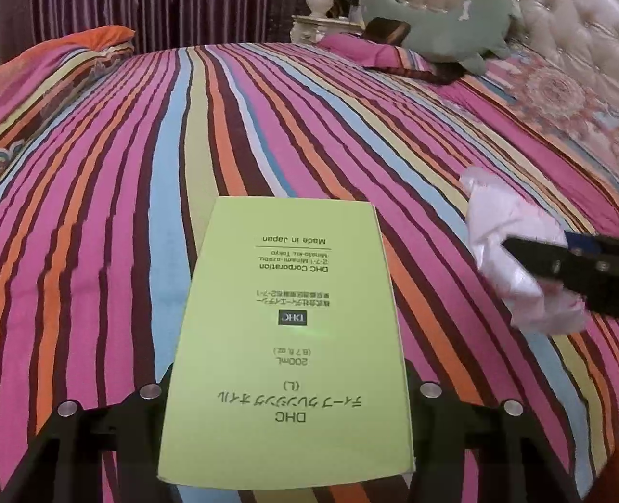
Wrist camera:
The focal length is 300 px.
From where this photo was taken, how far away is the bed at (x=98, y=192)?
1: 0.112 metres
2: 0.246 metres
2
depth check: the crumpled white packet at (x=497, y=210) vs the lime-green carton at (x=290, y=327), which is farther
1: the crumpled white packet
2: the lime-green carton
1
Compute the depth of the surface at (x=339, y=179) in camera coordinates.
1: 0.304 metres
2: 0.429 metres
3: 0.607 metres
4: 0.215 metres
1
